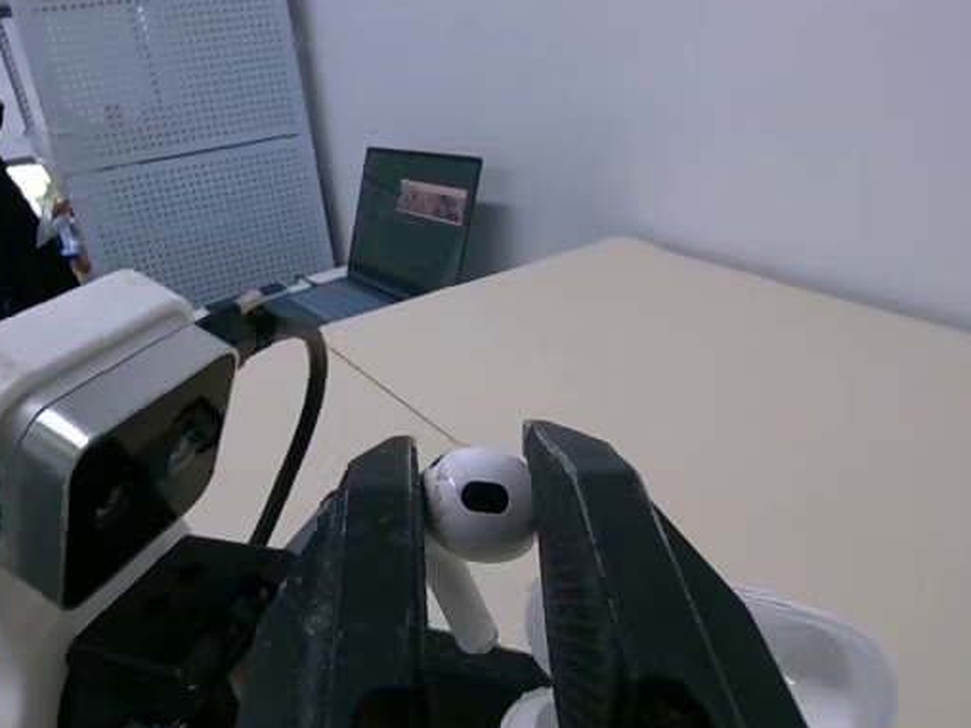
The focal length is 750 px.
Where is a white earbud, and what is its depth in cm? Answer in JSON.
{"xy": [478, 488], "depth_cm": 9.8}
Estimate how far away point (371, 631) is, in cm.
6.3
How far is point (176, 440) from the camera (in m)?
0.133
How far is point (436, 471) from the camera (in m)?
0.101
